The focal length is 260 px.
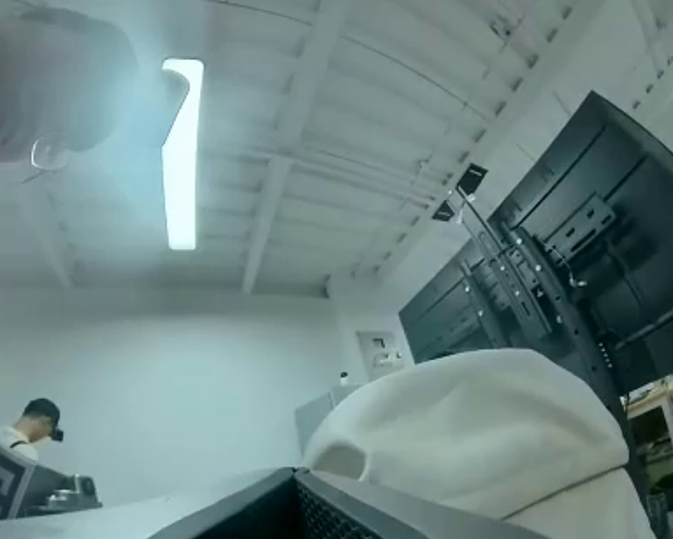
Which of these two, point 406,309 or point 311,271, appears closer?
point 406,309

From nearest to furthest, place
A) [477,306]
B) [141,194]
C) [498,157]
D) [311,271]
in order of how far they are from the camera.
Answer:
[477,306]
[141,194]
[498,157]
[311,271]

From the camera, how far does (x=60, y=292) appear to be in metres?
1.936

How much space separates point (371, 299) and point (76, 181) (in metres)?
3.232

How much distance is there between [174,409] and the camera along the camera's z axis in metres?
1.733

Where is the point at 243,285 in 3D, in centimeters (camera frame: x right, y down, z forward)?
(-100.5, 14.9, 278.4)

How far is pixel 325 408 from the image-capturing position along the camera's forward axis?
171.1cm

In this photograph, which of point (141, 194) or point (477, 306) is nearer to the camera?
point (477, 306)

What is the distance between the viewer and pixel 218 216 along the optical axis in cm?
232.9

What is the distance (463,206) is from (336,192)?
64.20 inches

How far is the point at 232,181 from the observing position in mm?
2136

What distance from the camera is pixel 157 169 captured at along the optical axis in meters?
1.827

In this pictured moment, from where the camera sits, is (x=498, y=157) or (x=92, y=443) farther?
(x=498, y=157)

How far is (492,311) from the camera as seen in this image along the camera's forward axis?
832 mm

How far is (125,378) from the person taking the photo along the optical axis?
1720 millimetres

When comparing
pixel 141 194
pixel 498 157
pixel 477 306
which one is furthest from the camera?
pixel 498 157

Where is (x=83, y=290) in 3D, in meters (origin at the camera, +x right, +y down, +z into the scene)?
(-2.599, 0.074, 2.064)

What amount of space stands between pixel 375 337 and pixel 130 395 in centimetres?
249.0

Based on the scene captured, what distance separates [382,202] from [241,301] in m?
1.781

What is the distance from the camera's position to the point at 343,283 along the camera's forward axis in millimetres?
3304

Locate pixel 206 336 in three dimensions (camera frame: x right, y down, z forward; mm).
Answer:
(-1249, 609, 2306)

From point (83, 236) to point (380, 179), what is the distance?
111.29 inches

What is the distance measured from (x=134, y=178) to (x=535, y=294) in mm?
2554
